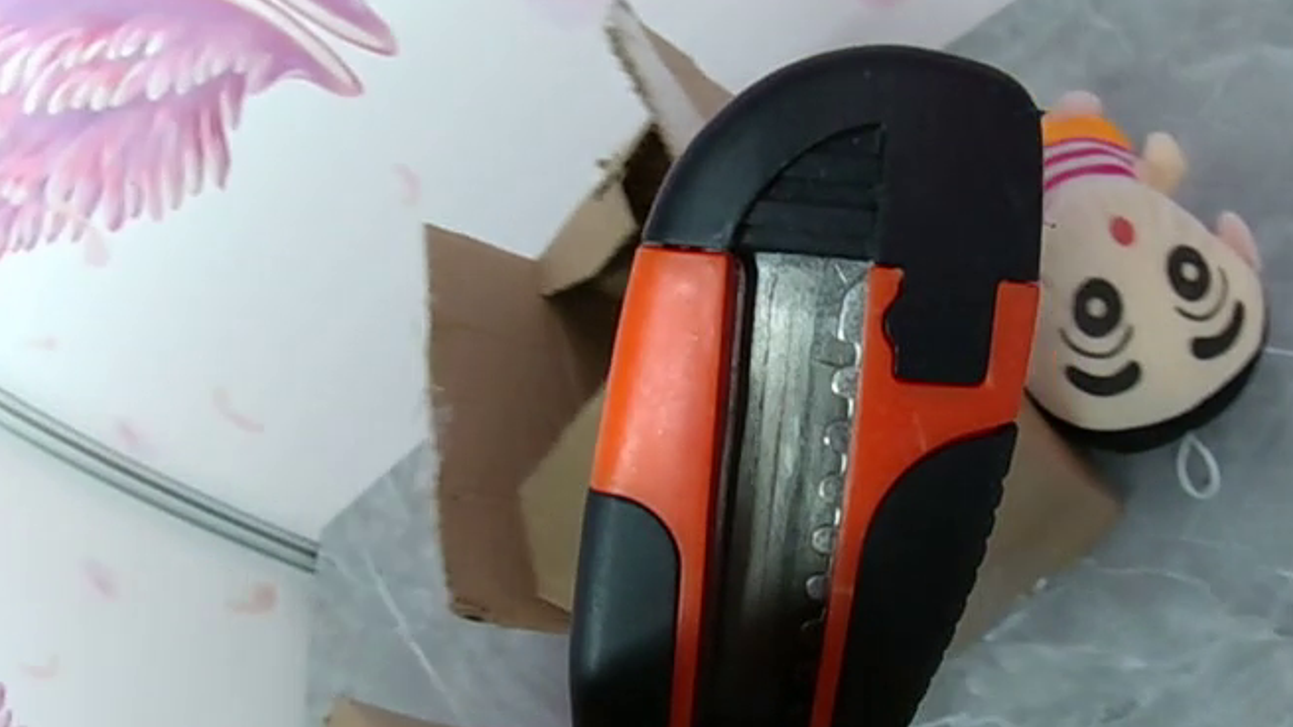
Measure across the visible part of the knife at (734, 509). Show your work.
Real span ≈ 3.6 cm
Endpoints: (589, 484), (983, 554)
Span in the image = √((983 − 589)² + (554 − 484)²) = 400 px
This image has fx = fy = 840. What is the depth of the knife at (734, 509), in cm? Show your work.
Distance from the camera = focal length × real span ÷ span in the image = 840 × 3.6 ÷ 400 = 7.6 cm
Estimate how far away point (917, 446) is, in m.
0.070
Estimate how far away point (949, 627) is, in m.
0.072
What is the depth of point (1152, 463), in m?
0.327
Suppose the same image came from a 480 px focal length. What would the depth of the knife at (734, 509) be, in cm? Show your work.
Distance from the camera = focal length × real span ÷ span in the image = 480 × 3.6 ÷ 400 = 4.3 cm
